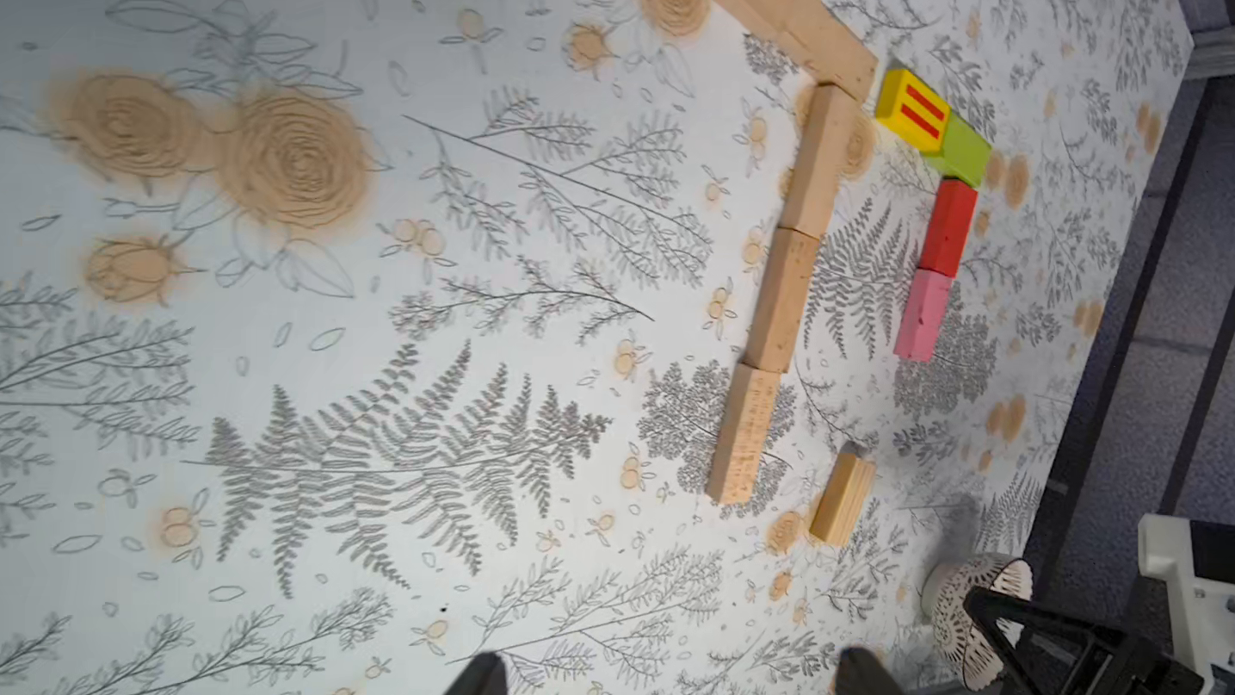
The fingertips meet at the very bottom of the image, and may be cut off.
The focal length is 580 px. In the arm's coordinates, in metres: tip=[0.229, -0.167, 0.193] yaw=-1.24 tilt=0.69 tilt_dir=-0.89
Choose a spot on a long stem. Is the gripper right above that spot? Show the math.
Long stem: at (787, 279)
Going straight down, the gripper lands at: (394, 394)
Offset right in the image ~ 0.203 m
Offset up in the image ~ 0.028 m
Image right, in the arm's axes = (cos(yaw), sin(yaw)) = (cos(-1.24), sin(-1.24)) = (0.325, -0.946)
Image up, in the arm's axes = (-sin(yaw), cos(yaw)) = (0.946, 0.325)
Move = offset right * image right + offset up * image up = 0.203 * (0.325, -0.946) + 0.028 * (0.946, 0.325) = (0.092, -0.183) m
Target = tip + move = (0.229, -0.167) + (0.092, -0.183) = (0.321, -0.350) m
Distance to move = sqrt(0.092**2 + (-0.183)**2) = 0.205 m
Lined up (within 0.02 m)? 0.205 >= 0.02, so no
